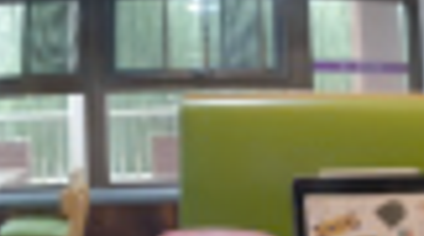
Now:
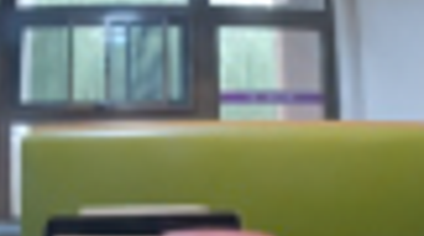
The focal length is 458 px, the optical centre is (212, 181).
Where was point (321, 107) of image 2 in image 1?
[408, 77]
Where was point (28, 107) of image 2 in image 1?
[124, 75]
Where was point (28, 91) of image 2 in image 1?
[123, 60]
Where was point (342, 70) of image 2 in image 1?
out of view
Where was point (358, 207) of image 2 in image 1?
out of view
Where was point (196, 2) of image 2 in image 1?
out of view
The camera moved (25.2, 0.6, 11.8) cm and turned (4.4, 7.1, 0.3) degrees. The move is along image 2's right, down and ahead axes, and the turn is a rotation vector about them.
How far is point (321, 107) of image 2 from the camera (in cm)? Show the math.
Match in image 1: (408, 77)
Lens distortion: too large to triangulate
Depth ≈ 316.4 cm
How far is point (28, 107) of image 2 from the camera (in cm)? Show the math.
Match in image 1: (124, 75)
Lens distortion: too large to triangulate
Depth ≈ 284.4 cm
